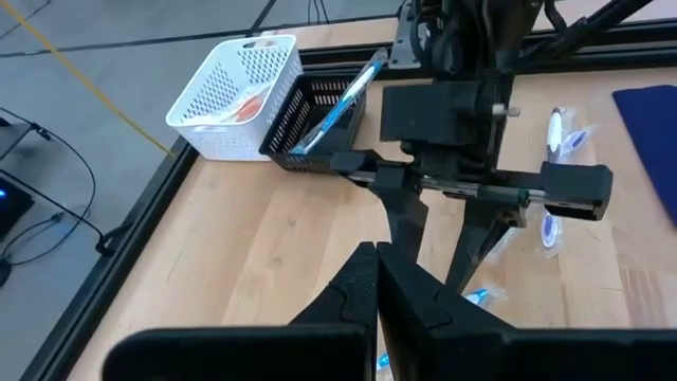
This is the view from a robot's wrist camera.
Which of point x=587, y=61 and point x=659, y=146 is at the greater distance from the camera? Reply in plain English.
Point x=587, y=61 is farther.

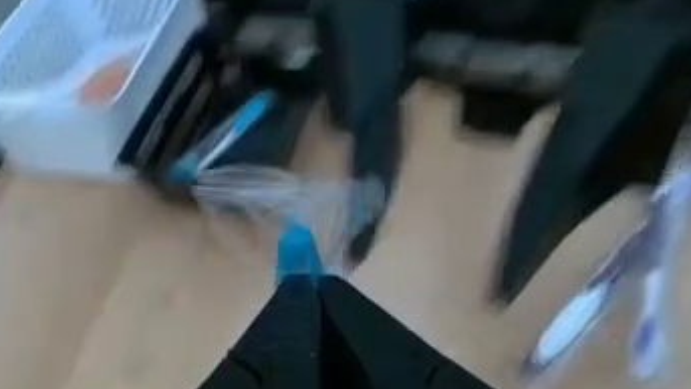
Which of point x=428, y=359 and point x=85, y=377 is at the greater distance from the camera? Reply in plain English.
Point x=85, y=377 is farther.

